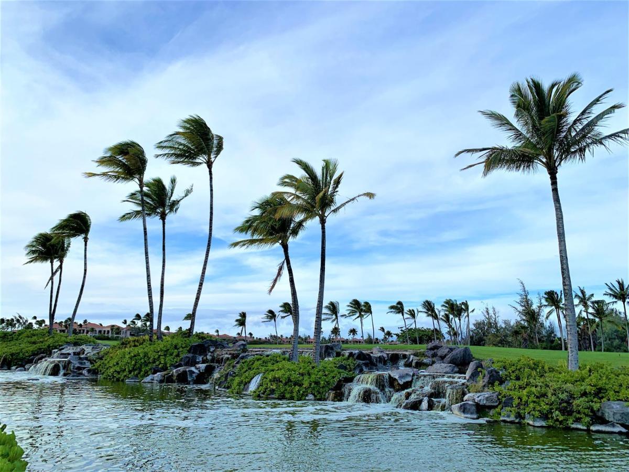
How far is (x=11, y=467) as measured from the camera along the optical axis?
4.36m

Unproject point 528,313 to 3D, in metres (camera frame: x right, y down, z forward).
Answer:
(28.30, 10.22, 56.50)

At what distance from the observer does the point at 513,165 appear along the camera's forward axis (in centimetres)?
1802

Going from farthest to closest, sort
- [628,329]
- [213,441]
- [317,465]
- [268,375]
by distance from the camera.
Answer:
1. [628,329]
2. [268,375]
3. [213,441]
4. [317,465]

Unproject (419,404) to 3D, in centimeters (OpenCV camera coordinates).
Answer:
(382, 611, 1555)

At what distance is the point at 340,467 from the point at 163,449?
399cm

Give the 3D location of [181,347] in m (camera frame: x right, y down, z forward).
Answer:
(-8.89, 7.45, 28.61)

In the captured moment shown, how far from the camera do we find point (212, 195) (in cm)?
3172

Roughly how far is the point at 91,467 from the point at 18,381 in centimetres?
2054

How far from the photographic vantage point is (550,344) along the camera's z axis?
176 ft

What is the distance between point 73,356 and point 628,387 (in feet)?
104

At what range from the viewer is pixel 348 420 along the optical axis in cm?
1321

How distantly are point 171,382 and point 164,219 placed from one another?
1534 cm

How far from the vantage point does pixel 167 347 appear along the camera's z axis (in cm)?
2827

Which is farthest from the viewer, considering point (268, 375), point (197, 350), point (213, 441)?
point (197, 350)

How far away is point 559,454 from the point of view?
912cm

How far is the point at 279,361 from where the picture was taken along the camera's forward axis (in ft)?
73.5

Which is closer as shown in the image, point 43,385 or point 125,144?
point 43,385

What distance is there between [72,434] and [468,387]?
12511mm

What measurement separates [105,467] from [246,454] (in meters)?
2.69

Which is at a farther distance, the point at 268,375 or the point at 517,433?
the point at 268,375

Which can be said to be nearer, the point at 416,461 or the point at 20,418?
the point at 416,461

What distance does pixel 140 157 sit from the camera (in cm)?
3234
